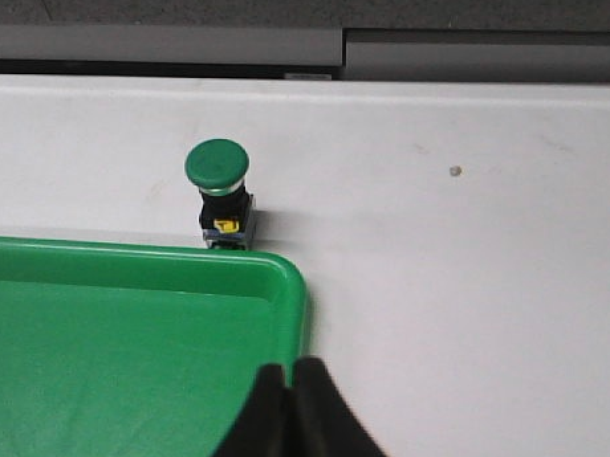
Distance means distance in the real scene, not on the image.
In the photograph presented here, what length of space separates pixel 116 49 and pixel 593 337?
1.354 feet

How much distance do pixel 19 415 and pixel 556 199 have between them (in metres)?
0.372

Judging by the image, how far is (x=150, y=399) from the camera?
380 mm

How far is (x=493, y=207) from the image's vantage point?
45.7 cm

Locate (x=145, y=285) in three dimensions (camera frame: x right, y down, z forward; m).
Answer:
(-0.104, 0.037, 0.422)

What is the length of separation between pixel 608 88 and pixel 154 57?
0.362m

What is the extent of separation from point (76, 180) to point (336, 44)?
22.6 centimetres

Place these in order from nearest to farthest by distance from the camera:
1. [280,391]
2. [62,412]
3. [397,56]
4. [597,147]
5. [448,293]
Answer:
[280,391] → [62,412] → [448,293] → [597,147] → [397,56]

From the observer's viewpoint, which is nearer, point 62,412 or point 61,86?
point 62,412

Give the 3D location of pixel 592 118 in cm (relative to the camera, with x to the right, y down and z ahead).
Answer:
(21.5, -8.3, 50.2)

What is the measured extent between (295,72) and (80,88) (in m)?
0.180

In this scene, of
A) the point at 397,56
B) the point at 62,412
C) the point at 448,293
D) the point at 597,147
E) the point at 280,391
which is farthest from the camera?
the point at 397,56

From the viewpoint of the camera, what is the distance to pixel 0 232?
459 mm

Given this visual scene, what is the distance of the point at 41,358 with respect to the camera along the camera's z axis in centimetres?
39.8

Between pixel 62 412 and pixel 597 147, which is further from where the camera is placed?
pixel 597 147

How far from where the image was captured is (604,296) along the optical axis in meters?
0.415

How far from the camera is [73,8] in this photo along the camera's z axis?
1.603 feet

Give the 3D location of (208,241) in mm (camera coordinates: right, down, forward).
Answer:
(-65, 9, 435)

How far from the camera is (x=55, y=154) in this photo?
19.76 inches

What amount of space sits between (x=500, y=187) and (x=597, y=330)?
0.118m

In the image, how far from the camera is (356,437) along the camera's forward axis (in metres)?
0.086

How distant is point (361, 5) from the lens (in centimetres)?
46.7
